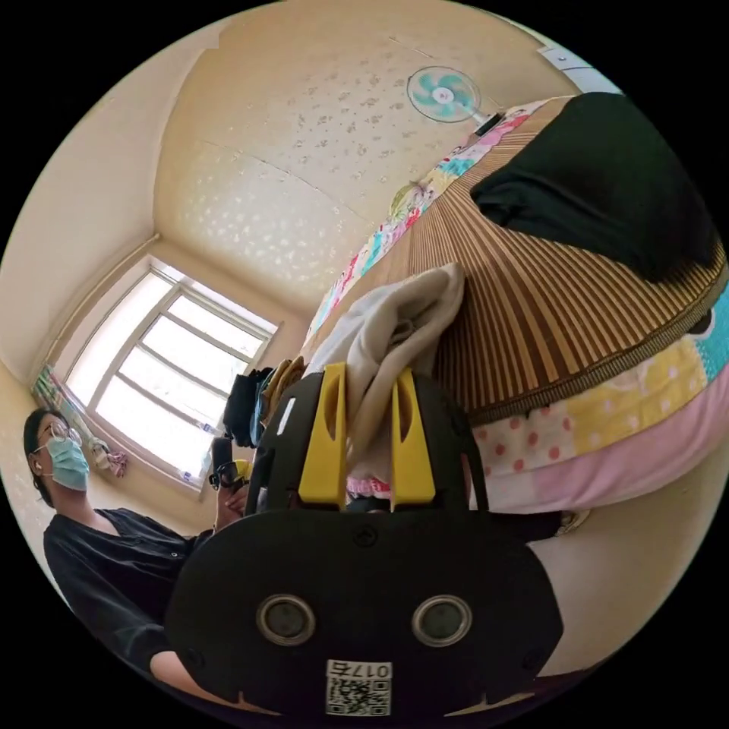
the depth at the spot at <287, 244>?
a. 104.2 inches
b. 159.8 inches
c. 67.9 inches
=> c
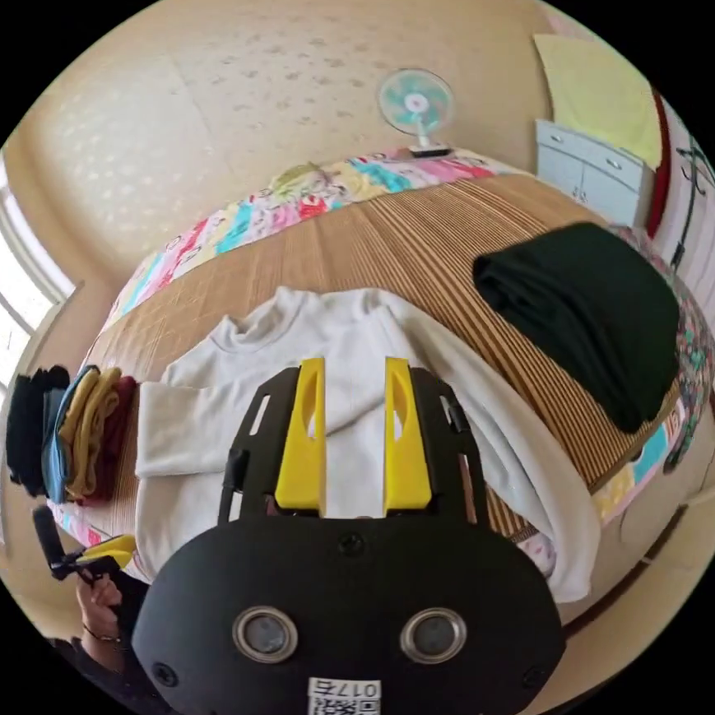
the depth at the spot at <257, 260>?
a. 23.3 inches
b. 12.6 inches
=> a
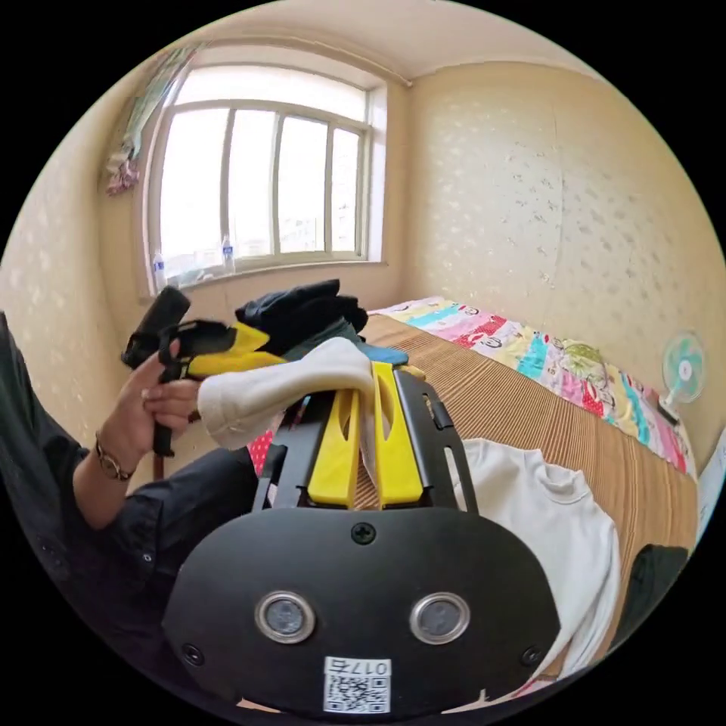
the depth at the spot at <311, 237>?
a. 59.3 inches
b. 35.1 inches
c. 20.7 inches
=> a
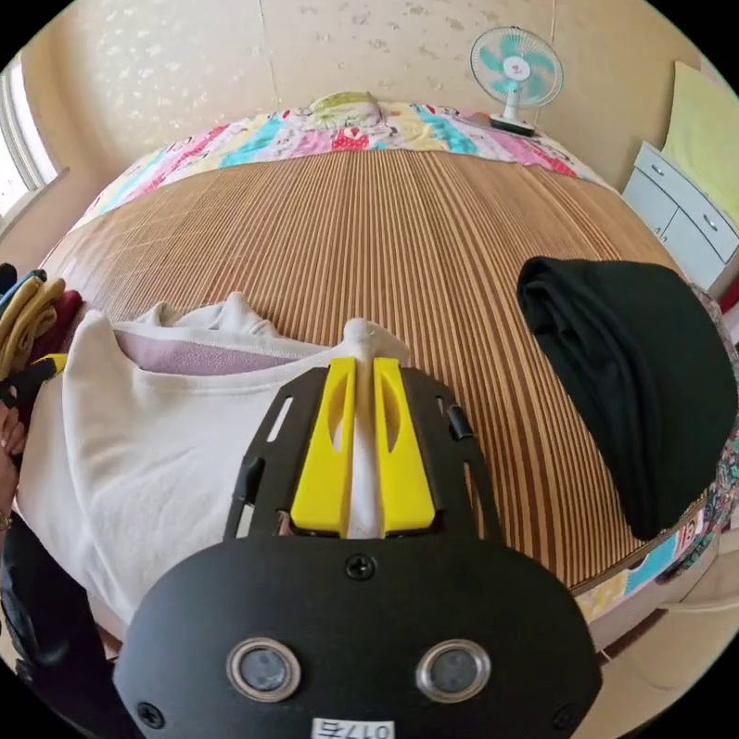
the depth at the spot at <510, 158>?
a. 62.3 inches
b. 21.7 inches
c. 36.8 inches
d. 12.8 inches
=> b
